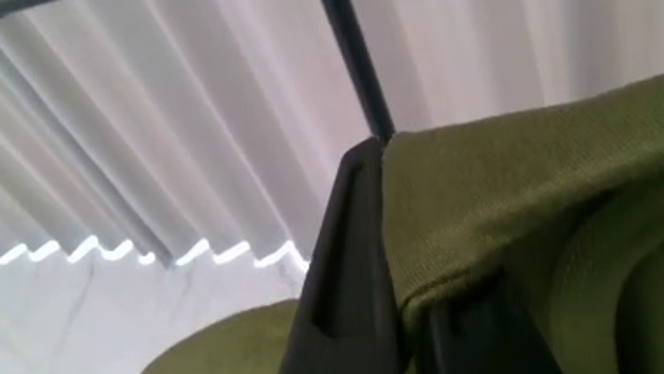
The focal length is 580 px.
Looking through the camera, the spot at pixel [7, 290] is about 2.08 meters away.
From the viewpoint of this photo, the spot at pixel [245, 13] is 1.18 meters away.
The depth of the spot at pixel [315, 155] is 1.44 meters.
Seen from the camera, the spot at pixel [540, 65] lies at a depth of 1.10 meters.
